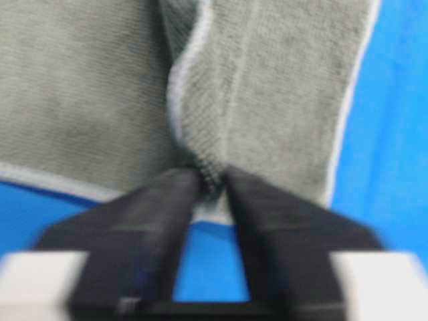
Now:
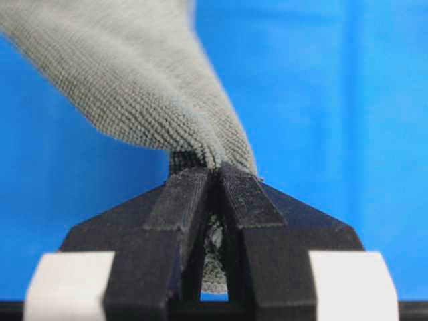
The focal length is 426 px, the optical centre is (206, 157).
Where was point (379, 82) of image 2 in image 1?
out of view
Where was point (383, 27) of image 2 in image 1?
out of view
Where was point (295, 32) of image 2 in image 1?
out of view
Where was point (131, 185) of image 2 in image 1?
out of view
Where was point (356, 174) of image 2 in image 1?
[405, 54]
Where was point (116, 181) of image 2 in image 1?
out of view
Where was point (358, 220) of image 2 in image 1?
[388, 133]
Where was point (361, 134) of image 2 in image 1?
out of view
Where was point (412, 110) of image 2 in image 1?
out of view
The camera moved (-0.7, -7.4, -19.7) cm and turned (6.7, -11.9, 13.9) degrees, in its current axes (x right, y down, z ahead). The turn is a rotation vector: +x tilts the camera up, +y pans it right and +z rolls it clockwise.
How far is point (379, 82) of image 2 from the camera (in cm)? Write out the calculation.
In image 1: out of view, so can't triangulate
Estimated depth ~ 41.0 cm
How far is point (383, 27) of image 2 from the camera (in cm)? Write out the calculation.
In image 1: out of view, so can't triangulate
Estimated depth ~ 42.0 cm
